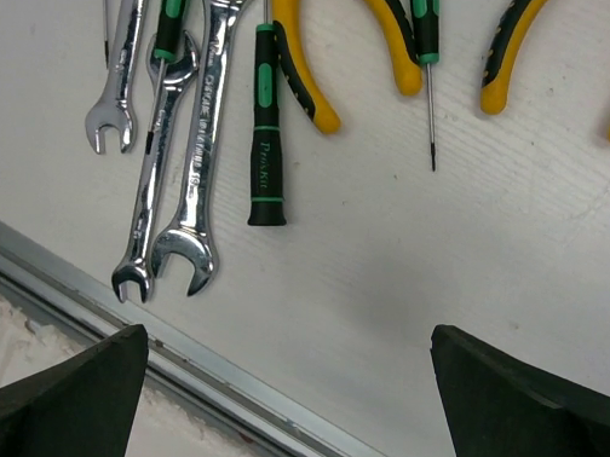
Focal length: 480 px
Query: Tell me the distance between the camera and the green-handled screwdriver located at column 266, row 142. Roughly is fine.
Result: It's 23 cm away.
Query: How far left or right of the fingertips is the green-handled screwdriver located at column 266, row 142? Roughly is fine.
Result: Maybe 1 cm left.
